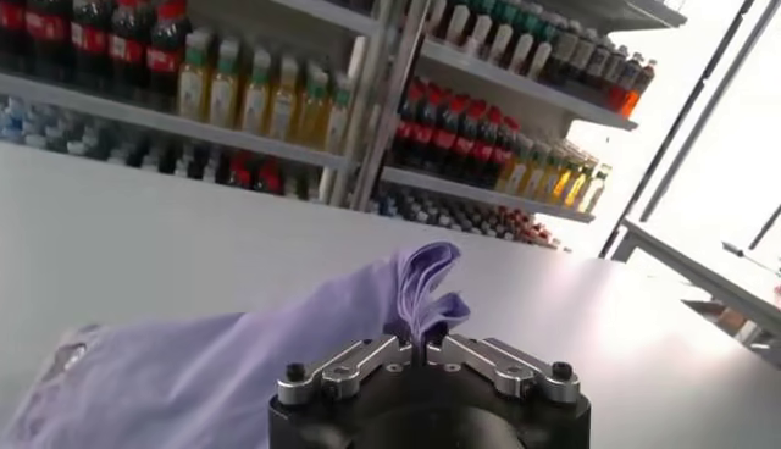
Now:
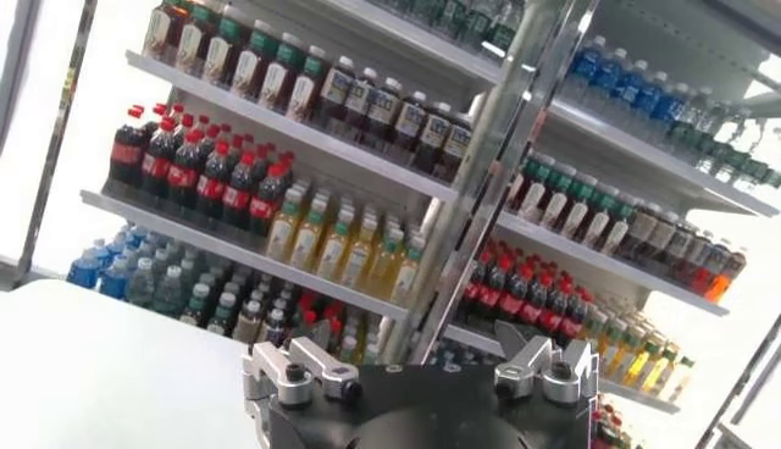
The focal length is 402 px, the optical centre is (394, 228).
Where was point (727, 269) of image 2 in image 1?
[638, 83]
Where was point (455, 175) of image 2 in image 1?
[373, 1]
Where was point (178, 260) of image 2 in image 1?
[78, 137]
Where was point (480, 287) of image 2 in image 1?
[413, 125]
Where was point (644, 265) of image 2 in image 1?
[566, 87]
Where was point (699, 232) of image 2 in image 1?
[615, 48]
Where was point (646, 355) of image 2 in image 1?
[567, 174]
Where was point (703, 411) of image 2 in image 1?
[611, 216]
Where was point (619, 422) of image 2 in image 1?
[545, 236]
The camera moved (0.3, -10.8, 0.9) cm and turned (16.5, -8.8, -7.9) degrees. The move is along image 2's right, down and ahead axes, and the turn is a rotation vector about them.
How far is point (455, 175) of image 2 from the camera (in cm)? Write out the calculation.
In image 1: (373, 1)
Lens distortion: small
Without the rotation = (373, 1) rotated by (-16.5, 8.8, 7.9) degrees = (455, 138)
Disparity in y = 138 - 175 = -37 px
Pixels from centre = 138 - 228 = -90 px
Depth = (focal length × move down - pixels from centre × move ahead) / disparity = (402 × (-10.8) - (-90) × 0.9) / (-37) = (-4341.6 - (-81)) / (-37) = -4260.6 / (-37) = 115.2 cm
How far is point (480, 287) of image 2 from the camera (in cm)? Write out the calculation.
In image 1: (413, 125)
Lens distortion: small
Without the rotation = (413, 125) rotated by (-16.5, 8.8, 7.9) degrees = (481, 250)
Disparity in y = 250 - 287 = -37 px
Pixels from centre = 250 - 228 = 22 px
Depth = (focal length × move down - pixels from centre × move ahead) / disparity = (402 × (-10.8) - 22 × 0.9) / (-37) = (-4341.6 - 19.8) / (-37) = -4361.4 / (-37) = 117.9 cm
